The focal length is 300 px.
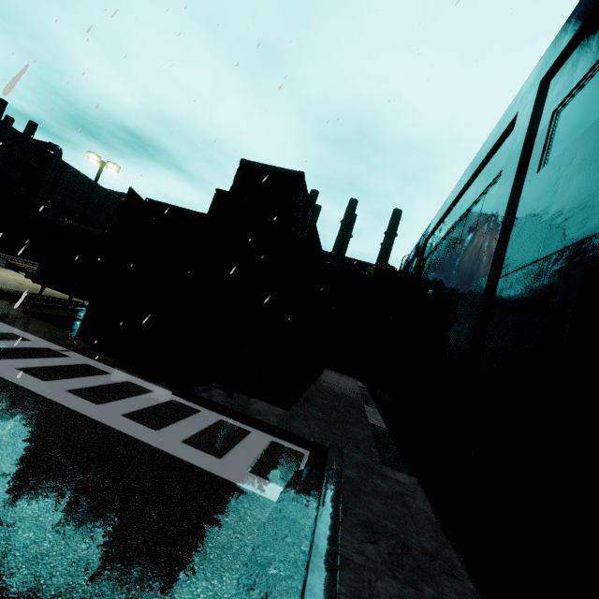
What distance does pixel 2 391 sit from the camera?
213 inches

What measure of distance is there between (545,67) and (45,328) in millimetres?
16674

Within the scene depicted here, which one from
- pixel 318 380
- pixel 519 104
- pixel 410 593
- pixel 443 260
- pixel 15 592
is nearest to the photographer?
pixel 15 592

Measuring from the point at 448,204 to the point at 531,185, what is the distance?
25.7 ft

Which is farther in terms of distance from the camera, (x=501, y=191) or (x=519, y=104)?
(x=519, y=104)

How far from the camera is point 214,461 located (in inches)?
213

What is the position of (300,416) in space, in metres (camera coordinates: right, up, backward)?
(0.04, -3.59, -9.15)

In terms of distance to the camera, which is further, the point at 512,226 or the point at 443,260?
the point at 443,260

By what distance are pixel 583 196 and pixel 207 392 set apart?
9.02 metres

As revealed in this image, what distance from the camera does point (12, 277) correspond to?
1888 cm

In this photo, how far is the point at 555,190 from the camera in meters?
5.41

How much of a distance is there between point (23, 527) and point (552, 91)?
461 inches

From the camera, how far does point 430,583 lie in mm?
3695

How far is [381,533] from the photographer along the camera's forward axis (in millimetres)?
4402

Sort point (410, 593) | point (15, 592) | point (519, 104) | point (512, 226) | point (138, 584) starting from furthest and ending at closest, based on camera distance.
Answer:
point (519, 104) > point (512, 226) > point (410, 593) > point (138, 584) > point (15, 592)

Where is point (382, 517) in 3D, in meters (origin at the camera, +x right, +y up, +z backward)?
(1.35, -3.54, -4.88)

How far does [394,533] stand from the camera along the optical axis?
14.9 feet

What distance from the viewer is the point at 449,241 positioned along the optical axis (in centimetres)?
1295

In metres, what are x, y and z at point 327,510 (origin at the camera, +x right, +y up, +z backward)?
(0.41, -3.17, -4.50)

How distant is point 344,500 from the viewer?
5020 mm

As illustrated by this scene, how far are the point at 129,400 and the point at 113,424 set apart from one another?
4.57 ft

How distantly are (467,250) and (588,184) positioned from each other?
512 cm

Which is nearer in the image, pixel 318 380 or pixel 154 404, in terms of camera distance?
pixel 154 404
